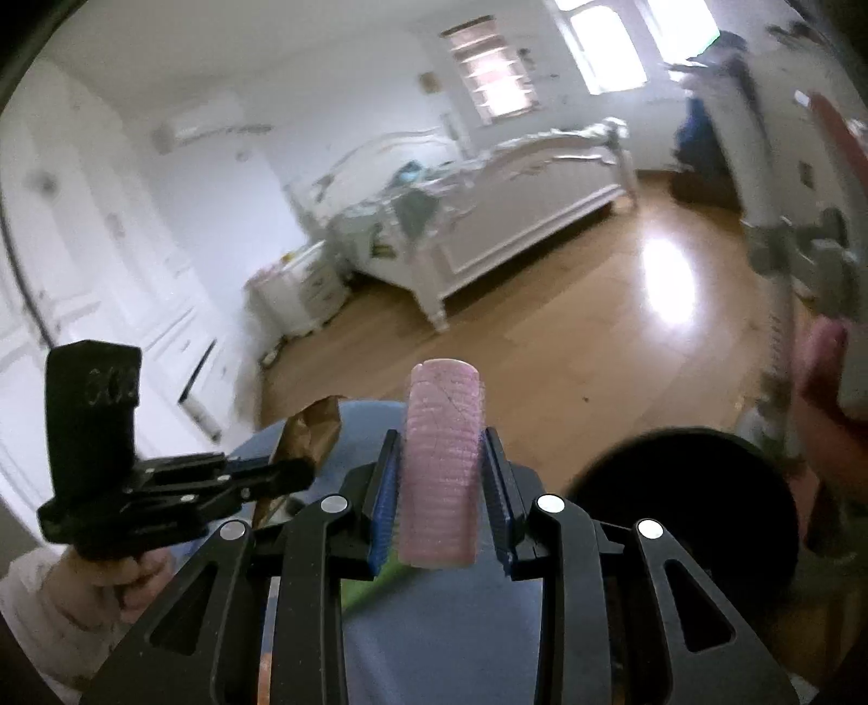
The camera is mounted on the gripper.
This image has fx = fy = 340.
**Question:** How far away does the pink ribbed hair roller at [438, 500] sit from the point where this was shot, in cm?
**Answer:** approximately 10.9 centimeters

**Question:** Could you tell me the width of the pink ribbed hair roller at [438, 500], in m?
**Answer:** approximately 0.027 meters

